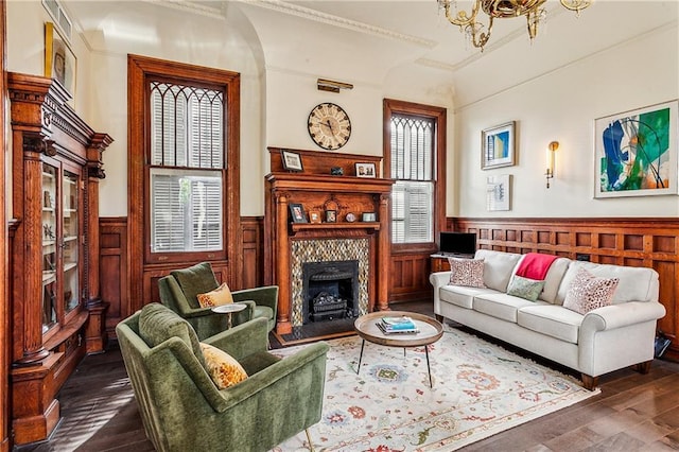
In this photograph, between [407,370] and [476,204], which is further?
[476,204]

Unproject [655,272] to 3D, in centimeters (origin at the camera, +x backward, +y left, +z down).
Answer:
(-320, -288, 42)

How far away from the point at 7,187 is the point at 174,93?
8.77ft

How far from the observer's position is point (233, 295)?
3770mm

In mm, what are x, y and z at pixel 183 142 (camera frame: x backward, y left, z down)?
(-4516, 2015, -1072)

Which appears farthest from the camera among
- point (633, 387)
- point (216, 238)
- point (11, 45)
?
point (216, 238)

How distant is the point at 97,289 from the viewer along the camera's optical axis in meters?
3.89

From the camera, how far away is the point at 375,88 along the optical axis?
16.5ft

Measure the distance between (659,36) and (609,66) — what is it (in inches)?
18.7

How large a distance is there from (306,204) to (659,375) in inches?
157

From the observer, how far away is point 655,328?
318 cm

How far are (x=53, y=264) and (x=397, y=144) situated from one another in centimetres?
474

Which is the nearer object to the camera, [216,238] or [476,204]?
[216,238]

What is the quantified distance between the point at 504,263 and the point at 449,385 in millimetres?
2020

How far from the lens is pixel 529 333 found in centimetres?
337

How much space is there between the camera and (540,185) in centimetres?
478

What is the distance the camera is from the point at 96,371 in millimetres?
3277

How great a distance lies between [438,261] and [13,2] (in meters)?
5.40

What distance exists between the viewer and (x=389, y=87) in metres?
5.62

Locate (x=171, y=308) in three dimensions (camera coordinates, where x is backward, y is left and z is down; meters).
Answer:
(-3.29, 1.58, 0.77)

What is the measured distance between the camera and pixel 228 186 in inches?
183

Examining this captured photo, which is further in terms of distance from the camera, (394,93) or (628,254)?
(394,93)

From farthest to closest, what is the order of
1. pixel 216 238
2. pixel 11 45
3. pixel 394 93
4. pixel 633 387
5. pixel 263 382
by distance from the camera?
1. pixel 394 93
2. pixel 216 238
3. pixel 633 387
4. pixel 11 45
5. pixel 263 382
